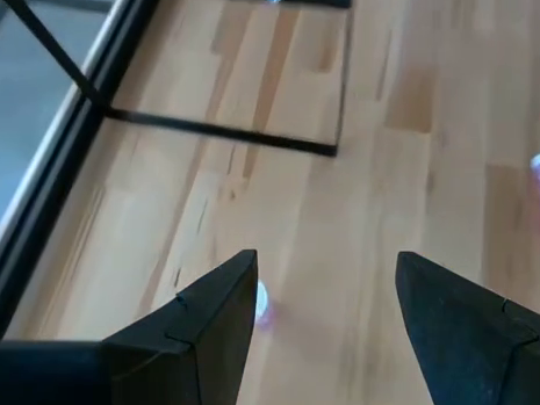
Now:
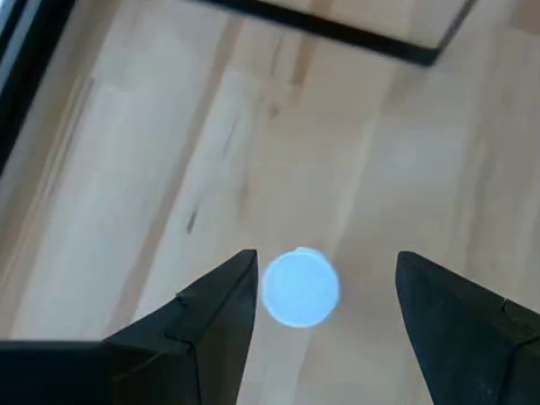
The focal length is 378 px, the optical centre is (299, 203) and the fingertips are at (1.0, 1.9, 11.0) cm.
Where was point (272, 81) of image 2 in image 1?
[229, 176]
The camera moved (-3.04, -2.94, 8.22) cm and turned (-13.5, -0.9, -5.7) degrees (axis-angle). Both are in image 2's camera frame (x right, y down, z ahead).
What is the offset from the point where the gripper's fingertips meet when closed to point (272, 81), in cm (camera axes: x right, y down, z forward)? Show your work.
In image 1: (229, 176)
Lens distortion: small
With the camera's turn undone = (229, 176) rotated by (13.5, 0.9, 5.7) degrees = (240, 77)
Disparity in x = 240 − 272 = -32 px
Pixels from centre = 240 − 299 = -59 px
Depth = (focal length × move right − pixels from centre × move ahead) ÷ disparity = (378 × (-3.04) − (-59) × 8.22) ÷ (-32) = (-1149.12 − (-484.98)) ÷ (-32) = -664.14 ÷ (-32) = 20.8 cm
Right of the camera = (x − centre x) × depth ÷ focal length = (272 − 299) × 20.8 ÷ 378 = -1.5 cm
Down from the camera = (y − centre y) × depth ÷ focal length = (81 − 203) × 20.8 ÷ 378 = -6.7 cm
Offset = (right, down, depth) − fingertips = (-1.5, -6.7, 20.8) − (1.0, 1.9, 11.0) = (-2.5, -8.6, 9.8) cm
Between the fingers? no
